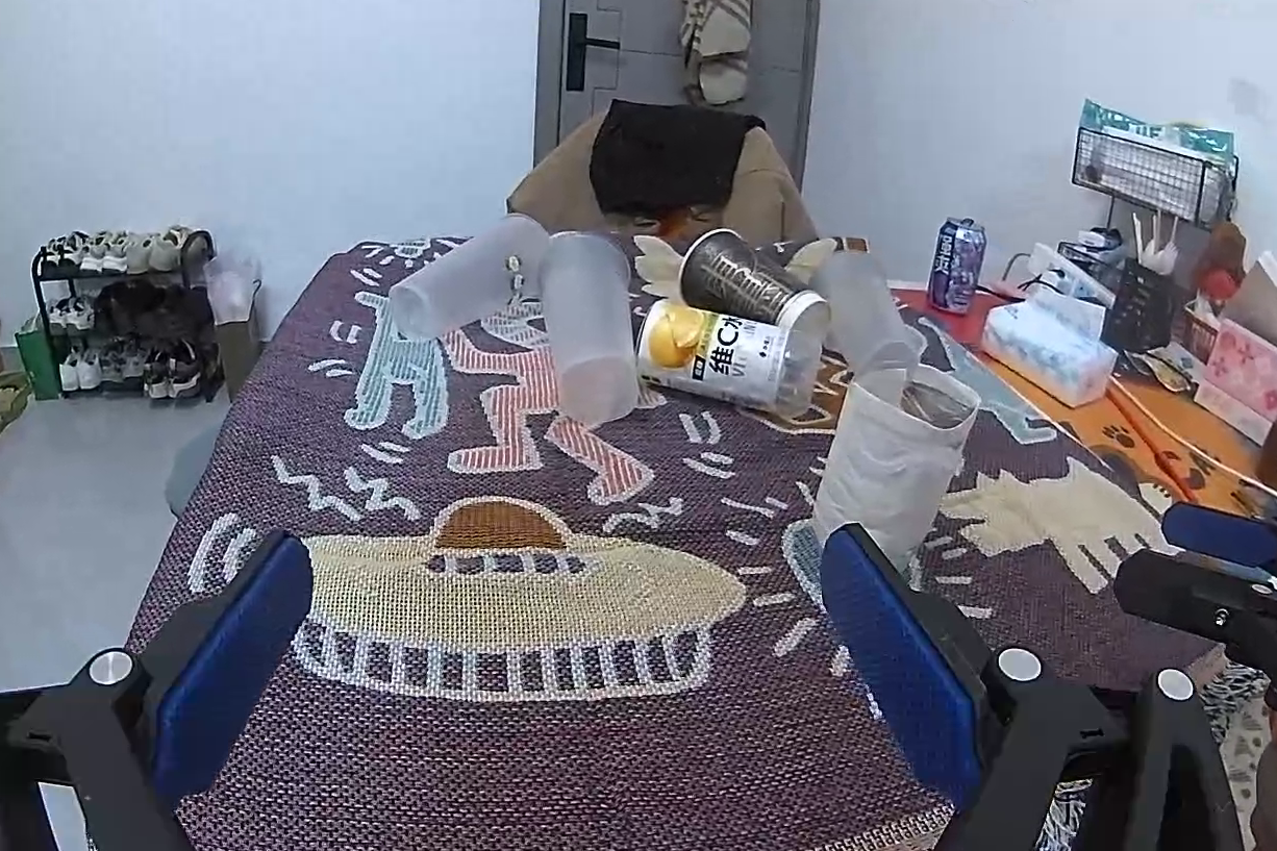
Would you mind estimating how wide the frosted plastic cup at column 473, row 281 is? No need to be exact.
Around 66 mm.

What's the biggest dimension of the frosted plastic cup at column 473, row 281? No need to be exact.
Around 166 mm.

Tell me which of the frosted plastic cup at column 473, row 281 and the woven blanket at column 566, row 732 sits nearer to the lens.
The woven blanket.

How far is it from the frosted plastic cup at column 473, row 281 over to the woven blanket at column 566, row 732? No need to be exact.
Around 405 mm.

